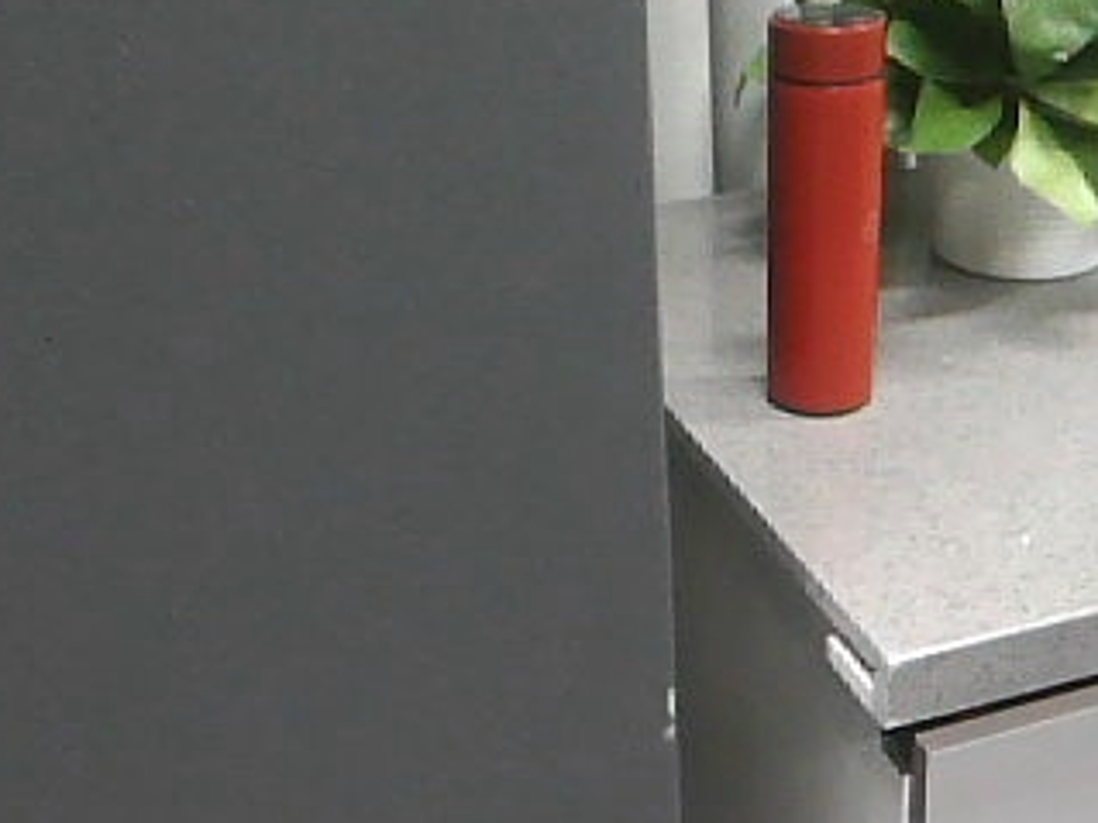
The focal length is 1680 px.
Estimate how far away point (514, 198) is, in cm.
54.9
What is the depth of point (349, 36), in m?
0.504
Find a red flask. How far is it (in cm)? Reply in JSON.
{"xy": [831, 208], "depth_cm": 92.1}
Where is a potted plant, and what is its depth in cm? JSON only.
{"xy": [1037, 12], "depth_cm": 96.3}
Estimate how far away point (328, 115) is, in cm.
51.2
